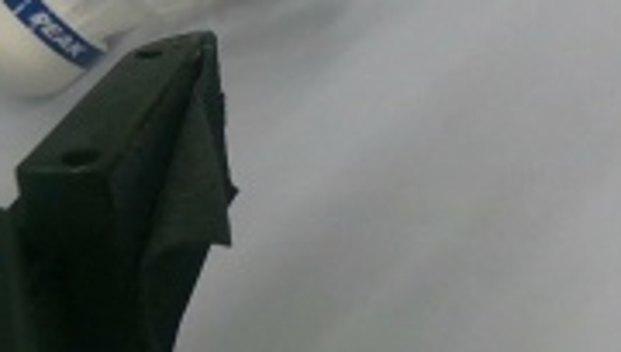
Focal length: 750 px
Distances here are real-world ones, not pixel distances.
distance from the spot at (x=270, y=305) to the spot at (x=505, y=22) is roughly 9.2 cm
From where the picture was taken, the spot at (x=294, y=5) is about 19.0 cm away.
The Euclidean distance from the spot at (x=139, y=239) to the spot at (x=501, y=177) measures 11.6 cm.
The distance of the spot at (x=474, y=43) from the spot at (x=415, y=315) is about 7.0 cm.
